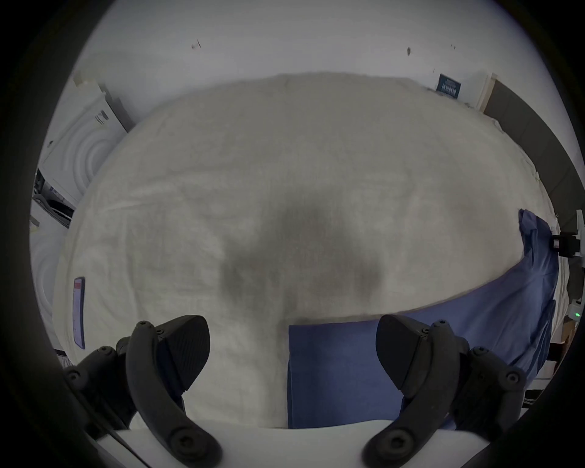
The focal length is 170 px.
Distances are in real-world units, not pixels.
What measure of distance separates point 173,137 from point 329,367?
1.735 ft

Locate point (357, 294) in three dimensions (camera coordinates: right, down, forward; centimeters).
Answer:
(5.9, 5.5, 14.7)

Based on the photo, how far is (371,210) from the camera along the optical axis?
0.181 metres

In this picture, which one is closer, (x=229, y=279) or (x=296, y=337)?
(x=296, y=337)

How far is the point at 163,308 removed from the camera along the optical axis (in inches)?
6.04

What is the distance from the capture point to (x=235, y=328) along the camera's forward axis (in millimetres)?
143

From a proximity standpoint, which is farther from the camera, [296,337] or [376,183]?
[376,183]

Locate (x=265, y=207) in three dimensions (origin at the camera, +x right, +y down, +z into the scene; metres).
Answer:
(-0.032, -0.030, 0.193)

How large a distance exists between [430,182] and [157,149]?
22.35 inches

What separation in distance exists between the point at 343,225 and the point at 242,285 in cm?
11.9

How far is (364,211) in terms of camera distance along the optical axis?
0.594 ft

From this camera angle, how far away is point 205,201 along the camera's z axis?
0.681 ft

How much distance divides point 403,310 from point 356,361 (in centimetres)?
6.6

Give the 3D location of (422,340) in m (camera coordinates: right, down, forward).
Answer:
(0.053, 0.043, 0.049)

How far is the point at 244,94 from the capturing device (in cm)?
39.6

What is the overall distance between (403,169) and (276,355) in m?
0.279

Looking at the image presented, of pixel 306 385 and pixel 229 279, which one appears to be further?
pixel 229 279

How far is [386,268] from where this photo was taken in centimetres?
15.4

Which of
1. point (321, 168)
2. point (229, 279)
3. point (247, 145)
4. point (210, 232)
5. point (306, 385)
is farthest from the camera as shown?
point (247, 145)

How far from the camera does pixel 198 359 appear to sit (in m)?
0.066

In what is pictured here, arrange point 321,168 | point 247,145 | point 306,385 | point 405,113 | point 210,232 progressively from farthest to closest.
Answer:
point 405,113, point 247,145, point 321,168, point 210,232, point 306,385

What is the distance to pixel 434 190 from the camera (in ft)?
0.615

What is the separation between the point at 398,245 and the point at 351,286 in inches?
2.71
